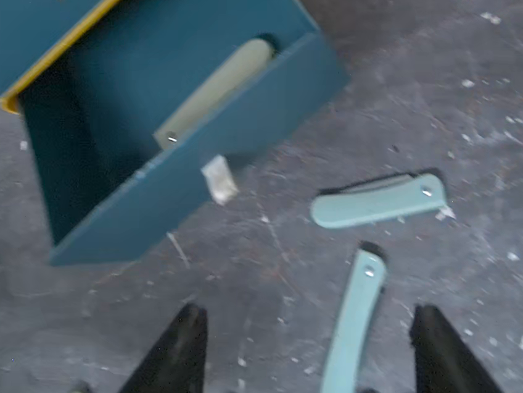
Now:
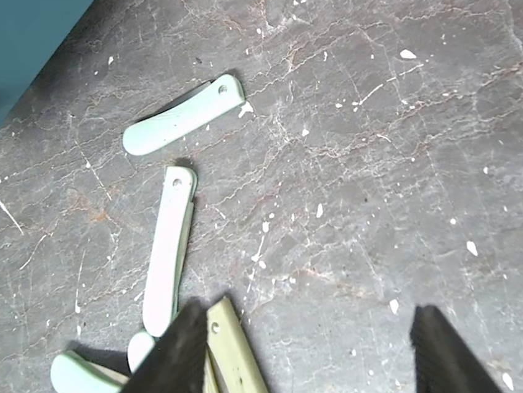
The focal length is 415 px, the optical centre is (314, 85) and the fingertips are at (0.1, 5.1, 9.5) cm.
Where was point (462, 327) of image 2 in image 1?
out of view
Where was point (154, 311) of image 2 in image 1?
out of view
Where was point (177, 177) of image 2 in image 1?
[370, 264]
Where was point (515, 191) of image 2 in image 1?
out of view
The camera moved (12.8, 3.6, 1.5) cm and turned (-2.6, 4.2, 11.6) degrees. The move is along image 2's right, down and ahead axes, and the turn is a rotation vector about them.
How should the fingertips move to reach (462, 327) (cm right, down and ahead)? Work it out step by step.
Match in image 1: out of view, so can't triangulate
Depth ~ 20.8 cm
Right of the camera ~ 7.5 cm
Down from the camera ~ 11.3 cm
Offset = (right, down, depth) - fingertips = (7.5, 11.3, 20.8) - (0.1, 5.1, 9.5) = (7.4, 6.2, 11.3) cm
Between the fingers? no
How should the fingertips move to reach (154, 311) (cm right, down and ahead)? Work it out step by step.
Match in image 1: out of view, so can't triangulate
Depth ~ 25.8 cm
Right of the camera ~ -9.9 cm
Down from the camera ~ 13.1 cm
Offset = (right, down, depth) - fingertips = (-9.9, 13.1, 25.8) - (0.1, 5.1, 9.5) = (-10.0, 8.0, 16.3) cm
Between the fingers? no
